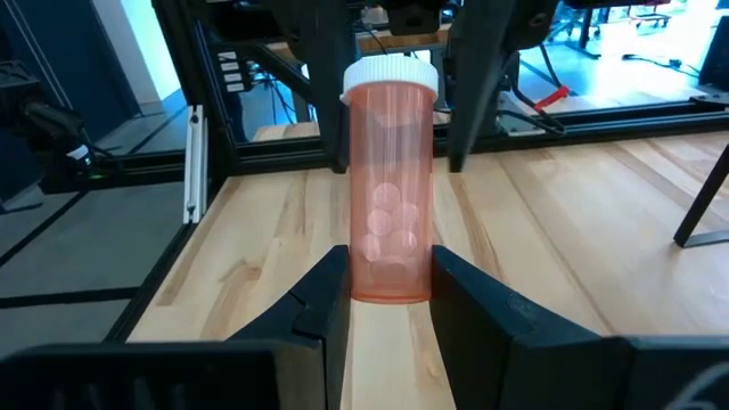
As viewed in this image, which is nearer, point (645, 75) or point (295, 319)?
point (295, 319)

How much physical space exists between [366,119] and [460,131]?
0.026m

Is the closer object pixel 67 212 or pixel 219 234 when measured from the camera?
pixel 219 234

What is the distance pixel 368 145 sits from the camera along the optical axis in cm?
9.3

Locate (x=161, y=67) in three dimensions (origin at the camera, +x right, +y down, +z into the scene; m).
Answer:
(-2.069, -1.384, 3.759)

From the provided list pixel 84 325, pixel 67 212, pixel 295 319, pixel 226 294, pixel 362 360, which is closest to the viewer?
pixel 295 319

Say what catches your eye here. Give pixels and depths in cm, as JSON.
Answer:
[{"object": "orange medicine bottle", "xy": [388, 205], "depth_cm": 9.2}]

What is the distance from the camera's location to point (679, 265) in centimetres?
30.0

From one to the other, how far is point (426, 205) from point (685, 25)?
5.123 metres

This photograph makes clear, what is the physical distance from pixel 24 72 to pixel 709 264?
77.1 centimetres

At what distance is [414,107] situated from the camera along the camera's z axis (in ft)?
0.302

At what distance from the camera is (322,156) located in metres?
0.509

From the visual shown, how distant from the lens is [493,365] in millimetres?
68

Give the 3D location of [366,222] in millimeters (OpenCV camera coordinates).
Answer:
(1, 5, 93)

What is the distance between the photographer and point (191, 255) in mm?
380

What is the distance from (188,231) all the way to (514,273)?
0.344 meters

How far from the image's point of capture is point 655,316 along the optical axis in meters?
0.264

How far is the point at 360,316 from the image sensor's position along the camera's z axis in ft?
0.965
